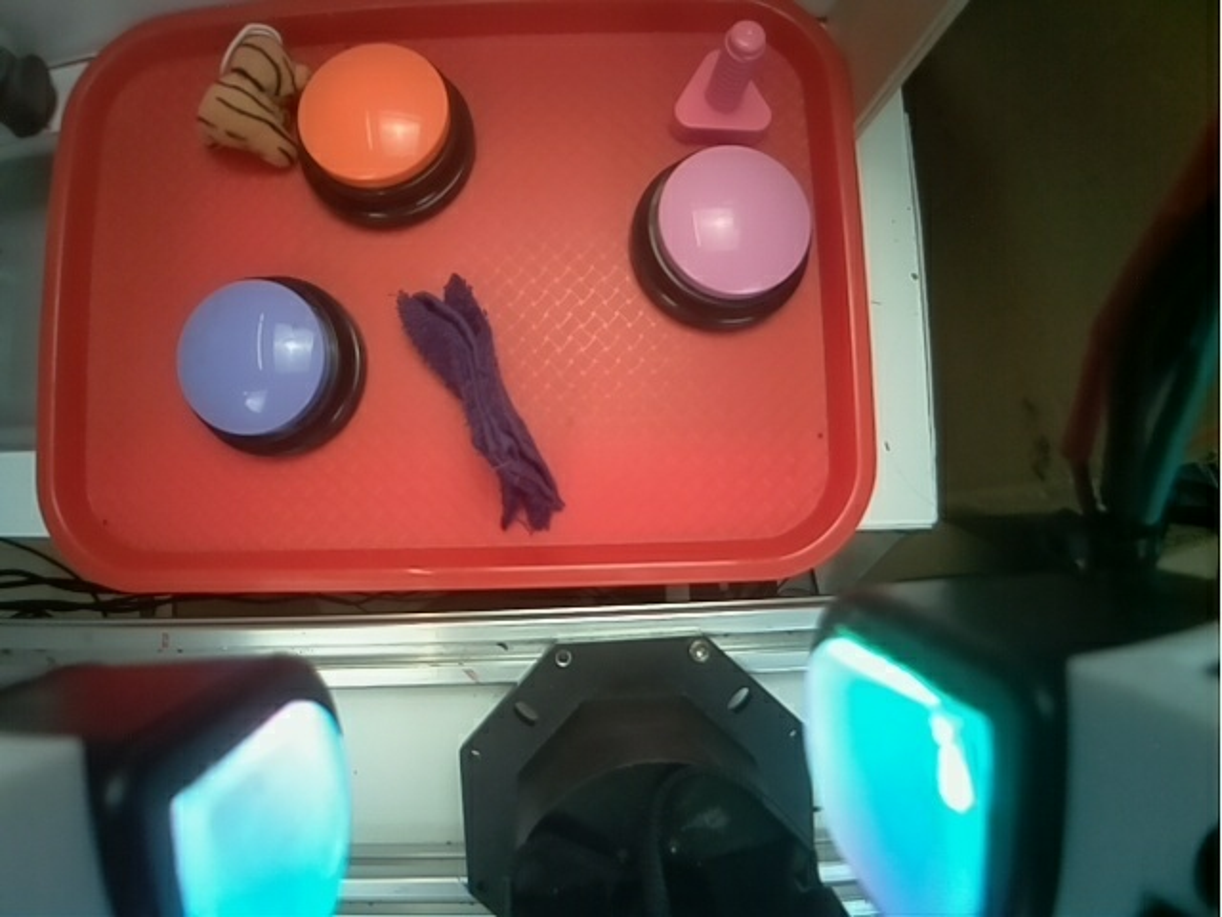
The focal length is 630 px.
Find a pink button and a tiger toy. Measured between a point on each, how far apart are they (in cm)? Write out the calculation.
Pink button: pixel (724, 230), depth ≈ 26.9 cm
Tiger toy: pixel (252, 96), depth ≈ 26.1 cm
Gap in the image plane ≈ 21.4 cm
Depth gap = 26.9 − 26.1 = 0.8 cm
Distance = √(gap in the image plane² + depth gap²) = √(21.4² + 0.8²) = 21.4 cm
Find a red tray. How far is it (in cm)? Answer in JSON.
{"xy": [841, 287], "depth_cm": 29.1}
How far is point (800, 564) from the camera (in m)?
0.287
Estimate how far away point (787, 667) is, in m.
0.283
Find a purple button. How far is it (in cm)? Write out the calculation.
Location: (270, 362)
Edges: (258, 279), (258, 442)
Apparent size = 442 − 279 = 163 px
Physical size ≈ 6.9 cm
Depth = focal length × physical size / apparent size = 630 × 6.9 / 163 = 26.7 cm
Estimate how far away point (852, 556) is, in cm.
30.3
